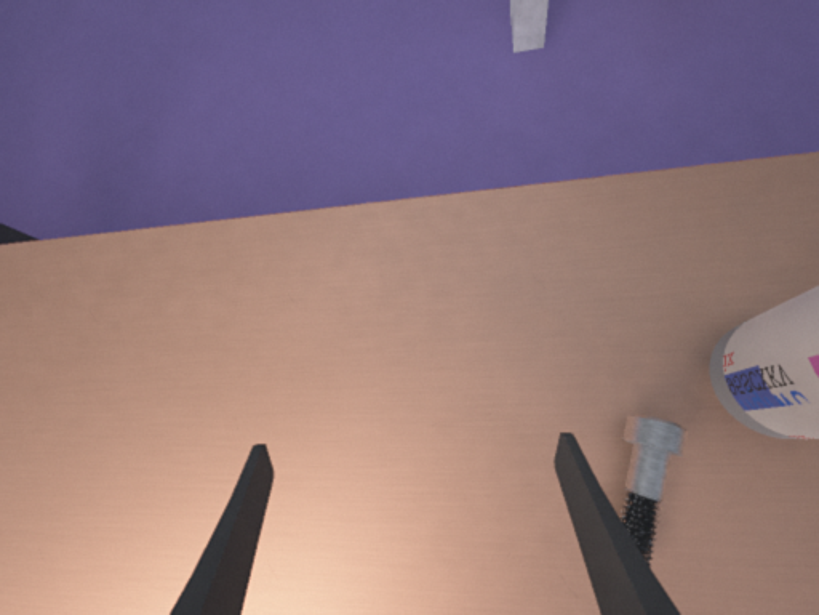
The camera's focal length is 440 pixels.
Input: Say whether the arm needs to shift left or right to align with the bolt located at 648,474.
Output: It's right for the bolt located at 648,474.
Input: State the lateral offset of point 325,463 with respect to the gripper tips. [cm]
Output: Estimate: 4.6 cm to the left.
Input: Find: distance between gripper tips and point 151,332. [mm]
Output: Looks like 246 mm.
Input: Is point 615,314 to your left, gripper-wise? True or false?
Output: false
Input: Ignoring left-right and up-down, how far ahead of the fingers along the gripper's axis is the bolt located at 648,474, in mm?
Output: 42 mm from the fingertips.
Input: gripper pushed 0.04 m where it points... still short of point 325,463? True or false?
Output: true
